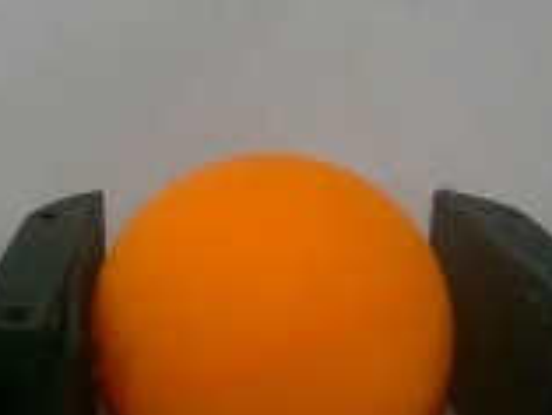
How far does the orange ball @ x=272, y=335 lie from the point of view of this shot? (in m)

0.076

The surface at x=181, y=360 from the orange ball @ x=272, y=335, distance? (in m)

0.010

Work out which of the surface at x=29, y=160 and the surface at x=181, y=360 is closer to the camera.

surface at x=181, y=360

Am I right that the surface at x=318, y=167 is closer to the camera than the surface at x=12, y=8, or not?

Yes.

